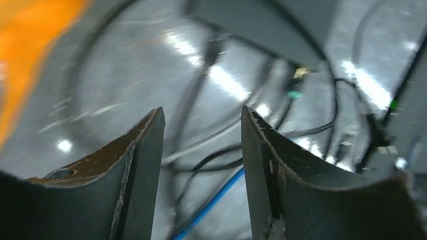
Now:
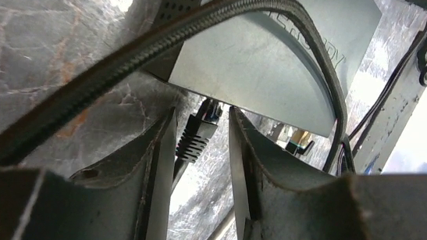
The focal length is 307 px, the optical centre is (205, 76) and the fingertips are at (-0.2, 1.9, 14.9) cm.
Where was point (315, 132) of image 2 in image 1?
[306, 66]
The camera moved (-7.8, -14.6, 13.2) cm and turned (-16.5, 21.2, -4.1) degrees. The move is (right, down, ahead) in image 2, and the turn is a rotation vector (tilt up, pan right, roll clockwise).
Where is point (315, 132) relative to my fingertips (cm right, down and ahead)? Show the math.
Same point in image 1: (306, 66)
Lens distortion: small
Corrected for the turn = (306, 66) rotated by (16.5, -21.2, 4.1) degrees = (194, -21)
Parallax in y = -21 - 132 = -153 px
Pixels from centre = -21 - 76 = -97 px
Depth = (focal length * move down - pixels from centre * move ahead) / parallax = (307 * (-14.6) - (-97) * 13.2) / (-153) = (-4482.2 - (-1280.4)) / (-153) = -3201.8 / (-153) = 20.9 cm
Right of the camera = (x - centre x) * depth / focal length = (315 - 205) * 20.9 / 307 = 7.5 cm
Down from the camera = (y - centre y) * depth / focal length = (132 - 76) * 20.9 / 307 = 3.8 cm
From the fingertips = (right, down, depth) - fingertips = (7.5, 3.8, 20.9) - (-0.2, 1.9, 14.9) = (7.7, 1.9, 6.0) cm
Between the fingers? no
